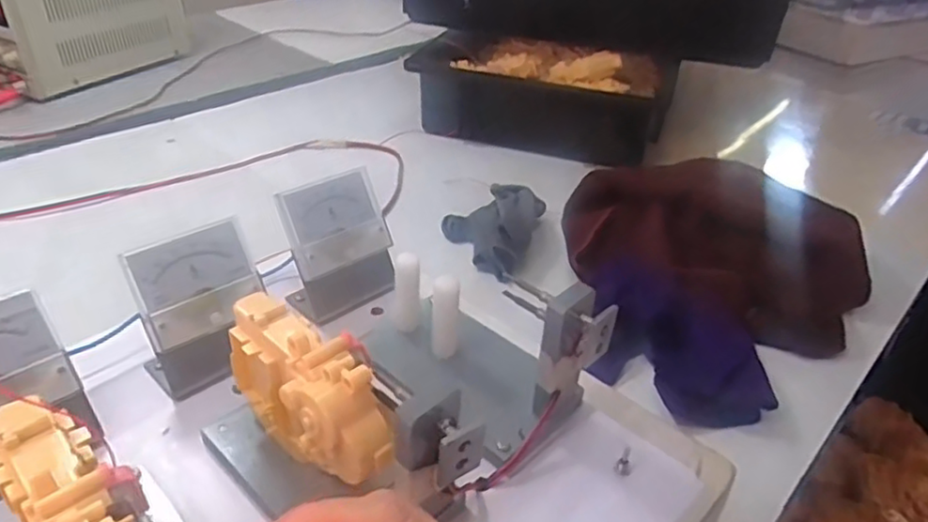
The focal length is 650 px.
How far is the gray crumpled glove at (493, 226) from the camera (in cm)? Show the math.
Endpoints: (538, 196), (473, 264)
Actual size ≈ 8.9 cm
Size in pixels = √((538 - 473)² + (264 - 196)²) = 94 px
Distance = focal length × actual size / size in pixels = 650 × 8.9 / 94 = 61.5 cm
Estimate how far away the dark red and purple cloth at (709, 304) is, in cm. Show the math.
Endpoints: (572, 269), (869, 271)
Actual size ≈ 25.8 cm
Size in pixels = √((869 - 572)² + (271 - 269)²) = 297 px
Distance = focal length × actual size / size in pixels = 650 × 25.8 / 297 = 56.5 cm
